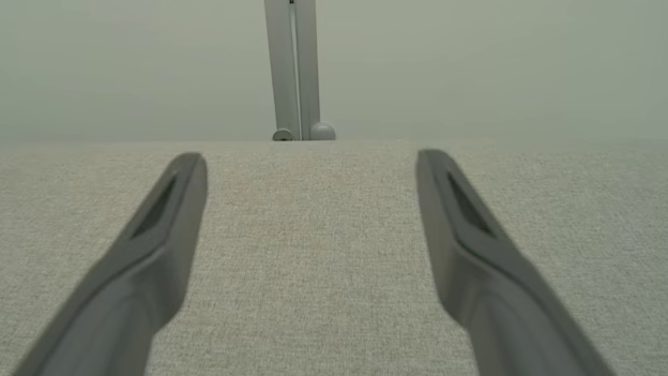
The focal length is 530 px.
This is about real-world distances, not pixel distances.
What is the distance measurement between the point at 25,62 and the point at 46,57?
1.57 inches

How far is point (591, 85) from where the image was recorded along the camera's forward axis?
79.6 centimetres

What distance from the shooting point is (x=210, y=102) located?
82.9cm

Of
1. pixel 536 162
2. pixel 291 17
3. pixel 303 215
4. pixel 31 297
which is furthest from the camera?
pixel 291 17

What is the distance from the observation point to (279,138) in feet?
2.817

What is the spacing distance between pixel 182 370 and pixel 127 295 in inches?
8.56

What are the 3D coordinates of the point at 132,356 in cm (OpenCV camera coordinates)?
(-2.8, 2.3, 7.3)

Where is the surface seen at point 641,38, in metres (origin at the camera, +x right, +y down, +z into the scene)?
(0.435, -0.213, 0.758)

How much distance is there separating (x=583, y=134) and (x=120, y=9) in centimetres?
73.5

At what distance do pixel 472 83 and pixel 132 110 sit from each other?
1.783 feet

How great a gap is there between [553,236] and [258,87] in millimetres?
553

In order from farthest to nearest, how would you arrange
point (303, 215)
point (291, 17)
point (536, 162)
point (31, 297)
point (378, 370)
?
point (291, 17) > point (536, 162) > point (303, 215) > point (31, 297) > point (378, 370)

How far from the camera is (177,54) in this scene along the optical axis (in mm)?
789

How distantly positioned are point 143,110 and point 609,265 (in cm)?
71.3

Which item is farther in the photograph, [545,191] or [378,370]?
[545,191]

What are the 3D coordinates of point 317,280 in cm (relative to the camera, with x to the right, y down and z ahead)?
(-1.0, 5.5, 32.8)

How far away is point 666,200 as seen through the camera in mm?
409

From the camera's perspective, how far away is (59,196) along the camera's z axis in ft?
1.374

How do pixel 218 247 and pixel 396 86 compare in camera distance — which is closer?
pixel 218 247

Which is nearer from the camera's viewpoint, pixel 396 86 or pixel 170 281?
pixel 170 281

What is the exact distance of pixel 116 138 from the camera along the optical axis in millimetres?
866

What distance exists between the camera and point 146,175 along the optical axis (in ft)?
1.485

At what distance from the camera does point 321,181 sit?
0.433 m
